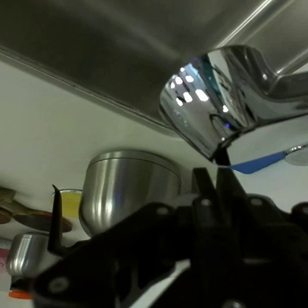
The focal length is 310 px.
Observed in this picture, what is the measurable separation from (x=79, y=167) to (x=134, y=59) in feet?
0.694

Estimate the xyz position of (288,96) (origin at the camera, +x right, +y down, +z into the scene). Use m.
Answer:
(0.059, -0.025, 0.138)

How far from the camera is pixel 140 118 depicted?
1.405 feet

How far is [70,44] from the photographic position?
406 millimetres

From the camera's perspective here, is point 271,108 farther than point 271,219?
Yes

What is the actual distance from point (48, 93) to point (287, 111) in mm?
323

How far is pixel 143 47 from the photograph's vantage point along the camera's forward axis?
46.1cm

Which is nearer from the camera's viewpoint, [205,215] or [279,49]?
[205,215]

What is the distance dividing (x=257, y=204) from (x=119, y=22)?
1.275ft

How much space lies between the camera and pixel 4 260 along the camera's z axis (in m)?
1.040

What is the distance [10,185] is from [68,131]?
0.887ft

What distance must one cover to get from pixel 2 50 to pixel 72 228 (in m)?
0.613

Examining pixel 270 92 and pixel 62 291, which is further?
pixel 270 92

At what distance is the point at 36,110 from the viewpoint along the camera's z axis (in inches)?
16.58

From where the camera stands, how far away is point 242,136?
13.5cm

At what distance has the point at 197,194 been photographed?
5.74 inches

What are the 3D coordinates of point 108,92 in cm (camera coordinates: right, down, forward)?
(-6.0, -8.1, 41.1)

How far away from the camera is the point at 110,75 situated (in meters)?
0.424

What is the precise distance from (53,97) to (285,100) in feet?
1.058

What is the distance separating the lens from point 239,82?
0.137 metres

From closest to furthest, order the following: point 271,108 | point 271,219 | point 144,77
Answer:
1. point 271,219
2. point 271,108
3. point 144,77

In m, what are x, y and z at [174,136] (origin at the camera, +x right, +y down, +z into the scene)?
(0.030, -0.026, 0.451)

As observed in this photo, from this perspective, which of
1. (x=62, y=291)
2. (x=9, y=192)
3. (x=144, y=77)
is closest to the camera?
(x=62, y=291)
